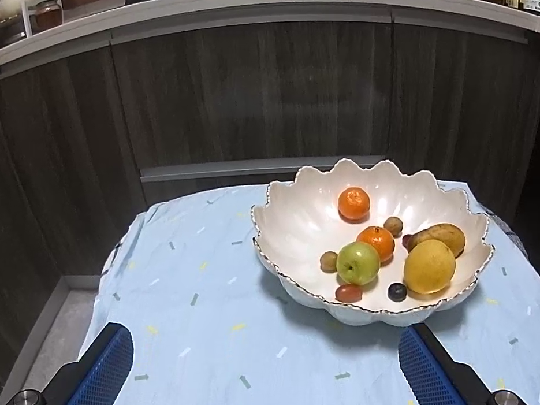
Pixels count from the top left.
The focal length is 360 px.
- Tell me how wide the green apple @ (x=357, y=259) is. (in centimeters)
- 4.6cm
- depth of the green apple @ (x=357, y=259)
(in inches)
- 14.3in
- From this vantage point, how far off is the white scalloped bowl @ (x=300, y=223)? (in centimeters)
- 47.3cm
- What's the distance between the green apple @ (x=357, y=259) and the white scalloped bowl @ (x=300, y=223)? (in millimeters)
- 127mm
